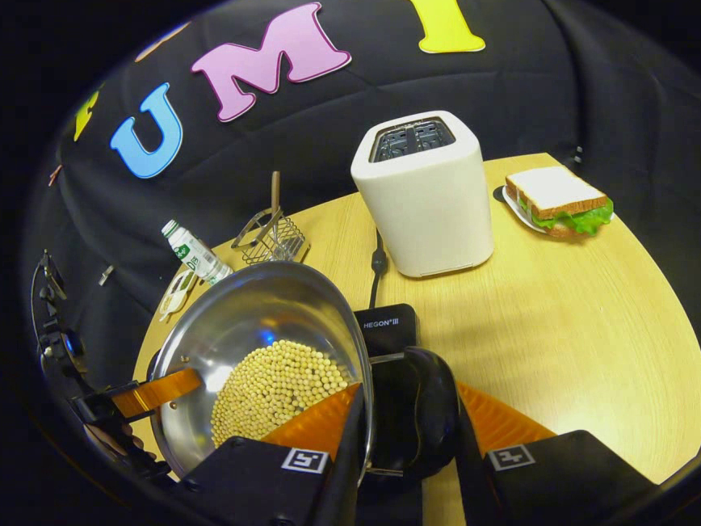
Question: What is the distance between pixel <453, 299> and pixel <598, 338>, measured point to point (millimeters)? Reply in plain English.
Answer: Roughly 162 millimetres in a straight line.

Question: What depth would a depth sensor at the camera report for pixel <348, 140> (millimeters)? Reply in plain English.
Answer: Looks like 583 millimetres.

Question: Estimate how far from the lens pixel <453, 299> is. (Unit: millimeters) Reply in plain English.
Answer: About 257 millimetres from the camera.

